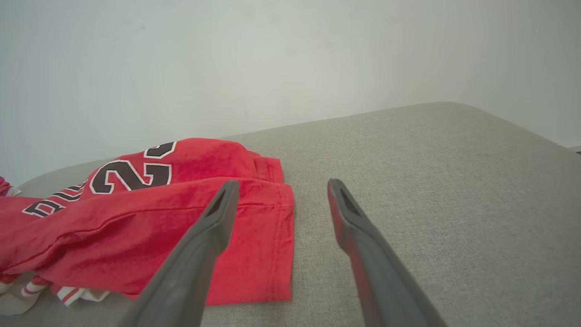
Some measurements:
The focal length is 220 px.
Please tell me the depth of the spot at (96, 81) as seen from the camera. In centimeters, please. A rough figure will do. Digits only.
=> 57
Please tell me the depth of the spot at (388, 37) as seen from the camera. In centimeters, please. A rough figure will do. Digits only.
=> 52
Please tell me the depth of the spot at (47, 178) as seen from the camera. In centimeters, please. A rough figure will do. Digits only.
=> 46
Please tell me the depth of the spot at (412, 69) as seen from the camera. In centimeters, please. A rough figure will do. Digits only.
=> 56
